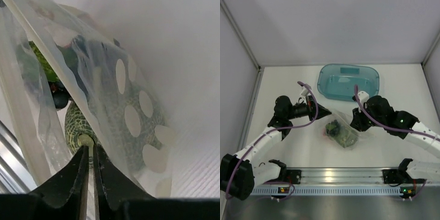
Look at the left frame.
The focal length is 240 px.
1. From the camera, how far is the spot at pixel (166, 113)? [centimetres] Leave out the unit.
34.0
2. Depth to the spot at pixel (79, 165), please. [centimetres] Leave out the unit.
10.4
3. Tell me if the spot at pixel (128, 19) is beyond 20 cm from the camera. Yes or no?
yes
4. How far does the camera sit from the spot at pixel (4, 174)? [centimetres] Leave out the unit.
39.6
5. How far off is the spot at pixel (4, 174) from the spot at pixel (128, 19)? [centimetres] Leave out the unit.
32.7
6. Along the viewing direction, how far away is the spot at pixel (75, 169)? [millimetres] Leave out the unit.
98
